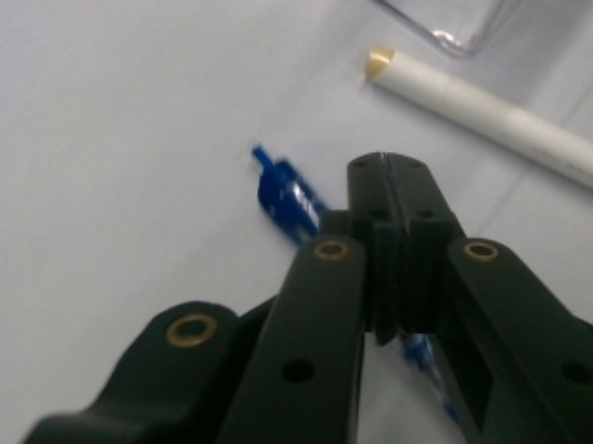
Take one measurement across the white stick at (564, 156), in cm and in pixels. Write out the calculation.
True span ≈ 1.2 cm
Opposite edges: (558, 170), (575, 136)
Apparent span = √((575 − 558)² + (170 − 136)²) = 38 px
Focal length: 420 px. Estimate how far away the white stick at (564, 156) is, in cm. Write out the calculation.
Depth = focal length × true span / apparent span = 420 × 1.2 / 38 = 13.3 cm
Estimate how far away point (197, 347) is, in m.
0.06
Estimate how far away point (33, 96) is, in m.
0.14
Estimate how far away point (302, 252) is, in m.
0.08
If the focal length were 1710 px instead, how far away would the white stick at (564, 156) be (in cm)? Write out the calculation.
Depth = focal length × true span / apparent span = 1710 × 1.2 / 38 = 54.0 cm
